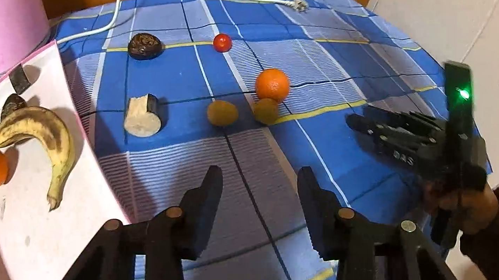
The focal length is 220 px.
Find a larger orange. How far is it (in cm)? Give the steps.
Pixel: (271, 84)
Endpoints: (255, 81), (289, 87)
Apparent span = sqrt((289 - 255)^2 + (87 - 81)^2) = 35 px
Physical span: about 3.6 cm
Depth = focal length * physical span / apparent span = 220 * 3.6 / 35 = 22.6 cm
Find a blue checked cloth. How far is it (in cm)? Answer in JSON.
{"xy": [260, 272], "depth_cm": 12.4}
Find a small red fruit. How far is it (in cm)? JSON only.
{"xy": [222, 41], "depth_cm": 27.4}
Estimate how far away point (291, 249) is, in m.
0.14
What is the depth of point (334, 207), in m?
0.07
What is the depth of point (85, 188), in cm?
12.5
